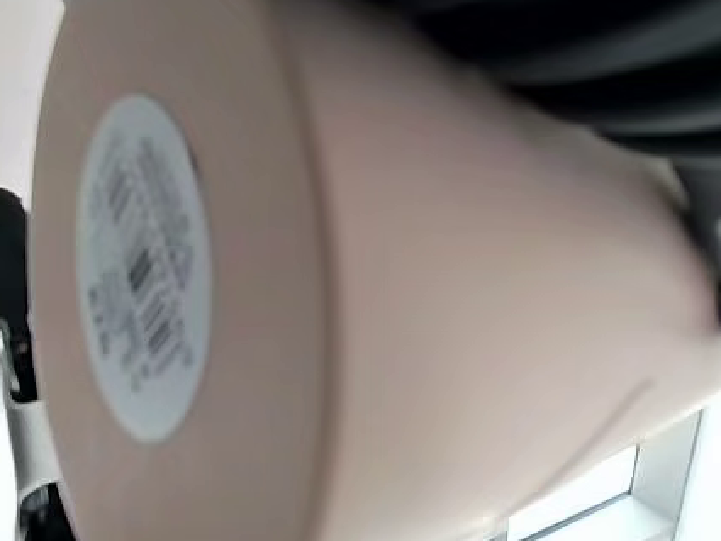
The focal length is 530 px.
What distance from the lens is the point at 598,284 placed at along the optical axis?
0.256 ft

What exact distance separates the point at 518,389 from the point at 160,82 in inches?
2.32

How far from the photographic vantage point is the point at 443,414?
0.213 ft

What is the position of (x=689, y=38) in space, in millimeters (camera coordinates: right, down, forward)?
(32, -23, 57)

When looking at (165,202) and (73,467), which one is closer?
(165,202)

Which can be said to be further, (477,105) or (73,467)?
(73,467)

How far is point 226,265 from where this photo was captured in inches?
2.37

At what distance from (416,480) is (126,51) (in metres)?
0.065

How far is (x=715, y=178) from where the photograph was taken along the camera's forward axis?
0.077 metres

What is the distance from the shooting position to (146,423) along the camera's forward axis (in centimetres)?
7.2

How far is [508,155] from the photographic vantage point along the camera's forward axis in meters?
0.067

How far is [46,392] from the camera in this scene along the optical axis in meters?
0.092

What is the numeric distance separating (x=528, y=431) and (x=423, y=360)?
0.022 m

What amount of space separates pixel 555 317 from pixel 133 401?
0.059 m

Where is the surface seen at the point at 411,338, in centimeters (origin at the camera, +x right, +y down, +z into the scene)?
(0.5, 0.7, 6.0)

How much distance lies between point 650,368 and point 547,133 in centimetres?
4.2

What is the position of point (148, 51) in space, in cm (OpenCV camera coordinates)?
(-2.7, -2.7, 6.3)

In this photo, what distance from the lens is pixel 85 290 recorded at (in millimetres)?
79

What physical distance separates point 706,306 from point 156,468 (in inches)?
3.50

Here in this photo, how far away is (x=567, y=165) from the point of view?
2.90 inches

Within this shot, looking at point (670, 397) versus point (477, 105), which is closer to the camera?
point (477, 105)
